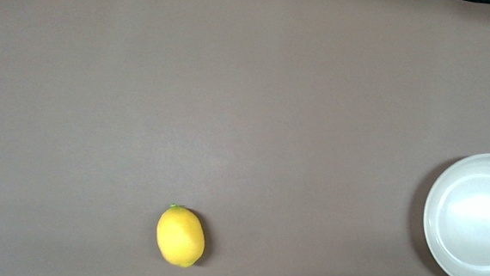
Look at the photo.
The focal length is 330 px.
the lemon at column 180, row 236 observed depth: 17.2 in
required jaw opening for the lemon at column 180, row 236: 2.4 in
